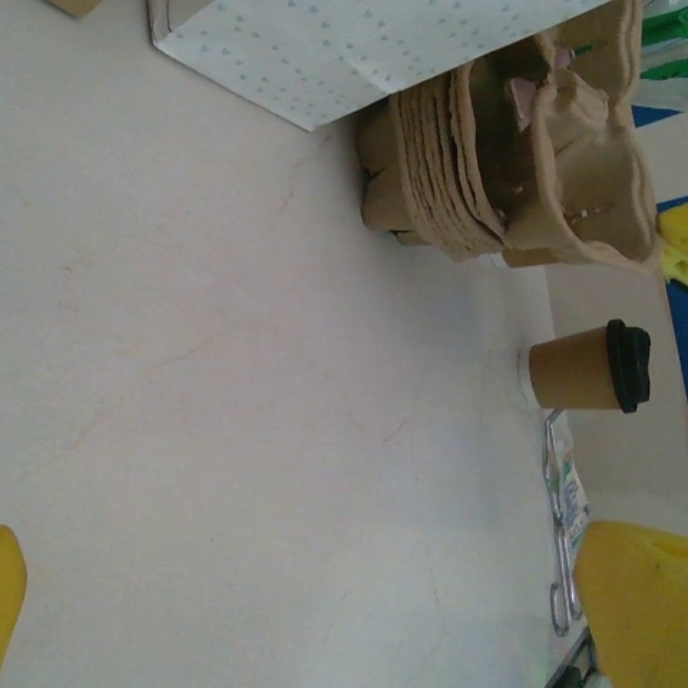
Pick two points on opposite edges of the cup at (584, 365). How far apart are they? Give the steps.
True size ≈ 7.3 cm
Edges: (584, 331), (584, 407)
Size in pixels = 407 - 331 = 76 px
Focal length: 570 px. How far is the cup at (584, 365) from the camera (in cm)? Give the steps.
Depth = focal length * true size / size in pixels = 570 * 7.3 / 76 = 54.8 cm
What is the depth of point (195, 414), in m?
0.216
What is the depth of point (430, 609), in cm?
34.0
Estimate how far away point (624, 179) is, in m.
0.318
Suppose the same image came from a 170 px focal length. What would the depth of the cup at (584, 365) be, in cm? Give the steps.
Depth = focal length * true size / size in pixels = 170 * 7.3 / 76 = 16.3 cm
